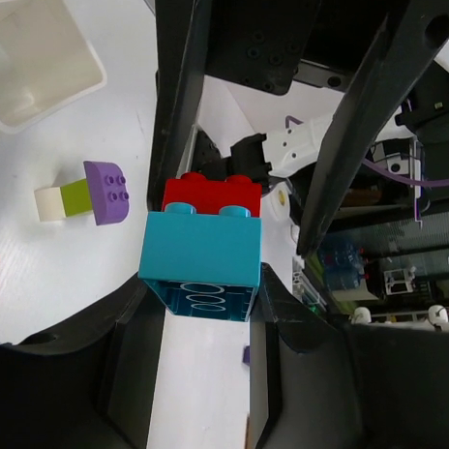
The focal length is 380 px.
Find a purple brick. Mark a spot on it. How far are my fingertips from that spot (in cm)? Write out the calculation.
Where the fingertips would meet: pixel (200, 271), depth ≈ 14.9 cm
Purple brick: pixel (104, 176), depth ≈ 36.0 cm
Forward = object depth - fingertip depth = 36.0 - 14.9 = 21.1 cm
Right of the fingertips ≈ -9.9 cm
Down from the fingertips ≈ -6.6 cm
Straight-line distance = √(forward² + right² + down²) = √(21.1² + (-9.9)² + (-6.6)²) = 24.2 cm
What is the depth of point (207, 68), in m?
0.17
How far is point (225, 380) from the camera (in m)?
0.62
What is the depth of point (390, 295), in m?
4.95
